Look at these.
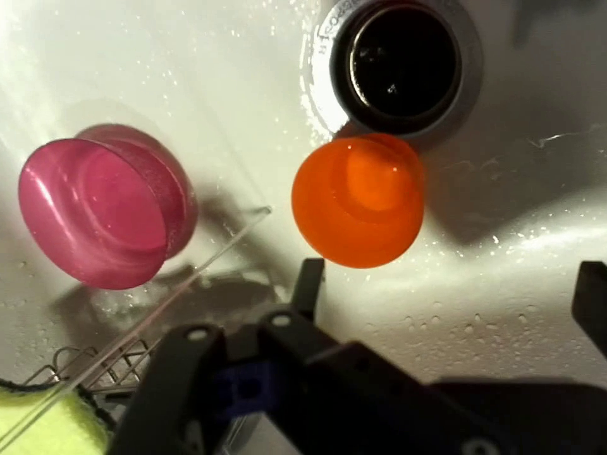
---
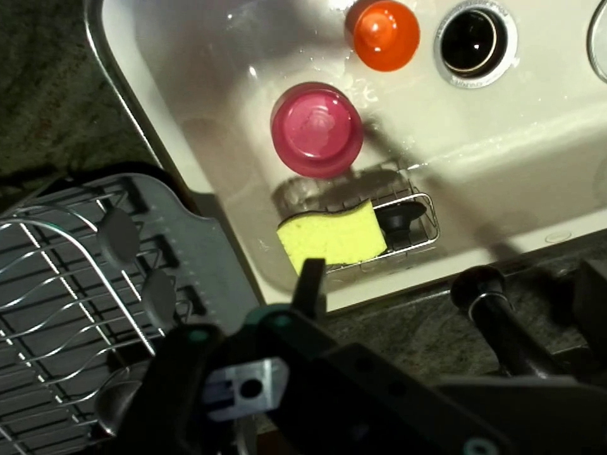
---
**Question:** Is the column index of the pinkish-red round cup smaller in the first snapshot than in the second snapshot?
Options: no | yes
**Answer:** yes

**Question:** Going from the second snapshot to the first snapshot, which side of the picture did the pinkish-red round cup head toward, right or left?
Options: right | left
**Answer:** left

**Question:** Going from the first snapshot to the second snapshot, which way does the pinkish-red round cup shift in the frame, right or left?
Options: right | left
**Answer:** right

